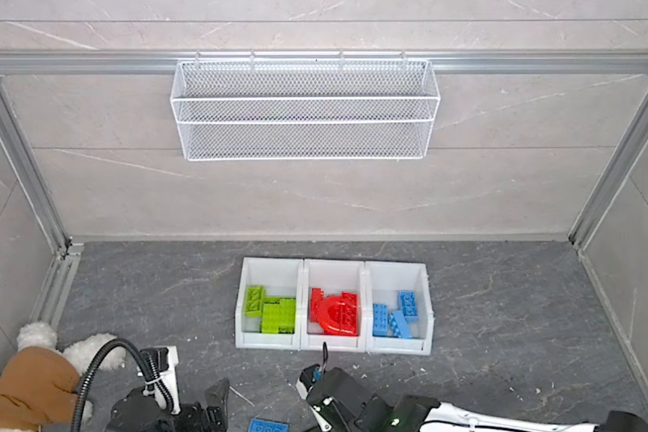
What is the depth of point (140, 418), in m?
0.629
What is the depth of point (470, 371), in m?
1.018
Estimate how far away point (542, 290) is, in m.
1.150
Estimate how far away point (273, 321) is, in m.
1.053
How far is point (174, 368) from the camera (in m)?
0.741
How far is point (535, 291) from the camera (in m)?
1.142
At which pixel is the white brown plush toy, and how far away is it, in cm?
(28, 397), 88.7 cm
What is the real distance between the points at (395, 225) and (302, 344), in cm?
40.5
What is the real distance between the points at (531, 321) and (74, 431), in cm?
88.0
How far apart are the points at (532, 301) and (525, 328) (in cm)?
7.4
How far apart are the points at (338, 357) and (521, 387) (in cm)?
33.7
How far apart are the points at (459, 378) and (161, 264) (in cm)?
66.1
